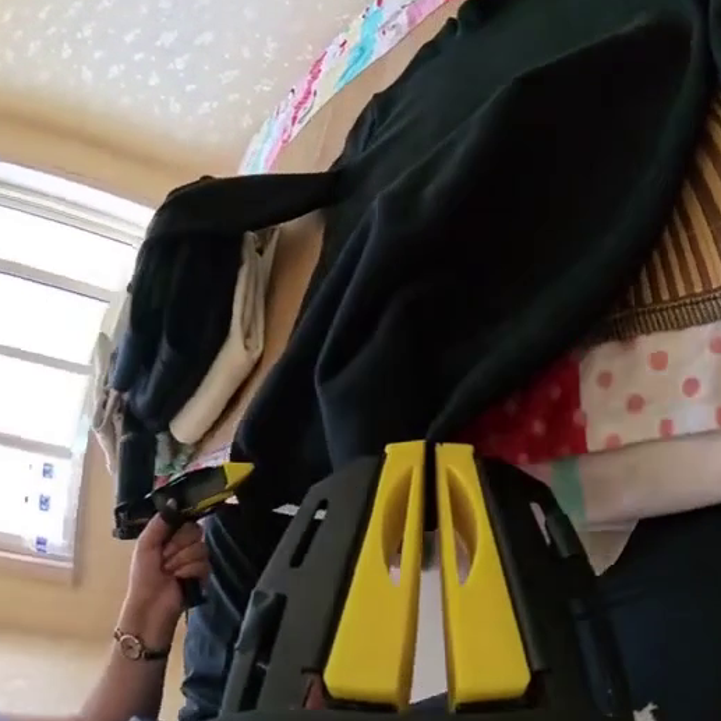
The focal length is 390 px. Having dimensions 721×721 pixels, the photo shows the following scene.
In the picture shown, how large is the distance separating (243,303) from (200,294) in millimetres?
70

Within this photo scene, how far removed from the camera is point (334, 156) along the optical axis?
612mm

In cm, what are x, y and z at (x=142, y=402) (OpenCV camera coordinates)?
(-37.1, 5.3, 61.6)

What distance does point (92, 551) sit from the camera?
141.5 cm

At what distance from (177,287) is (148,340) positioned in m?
0.089

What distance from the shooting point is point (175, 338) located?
1.800ft

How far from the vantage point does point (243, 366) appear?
0.544 m

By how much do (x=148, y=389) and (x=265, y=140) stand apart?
124.8cm

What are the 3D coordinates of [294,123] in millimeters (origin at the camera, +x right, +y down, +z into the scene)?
(-209, -703, 1072)

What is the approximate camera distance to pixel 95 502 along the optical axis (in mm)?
1476

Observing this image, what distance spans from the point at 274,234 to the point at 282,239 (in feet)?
0.093

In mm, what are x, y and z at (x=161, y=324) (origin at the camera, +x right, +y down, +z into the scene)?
(-299, -65, 561)

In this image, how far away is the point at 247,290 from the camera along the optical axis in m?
0.597

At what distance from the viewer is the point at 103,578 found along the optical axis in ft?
4.600

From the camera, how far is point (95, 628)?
1290 mm

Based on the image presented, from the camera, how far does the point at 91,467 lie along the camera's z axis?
150.8 centimetres
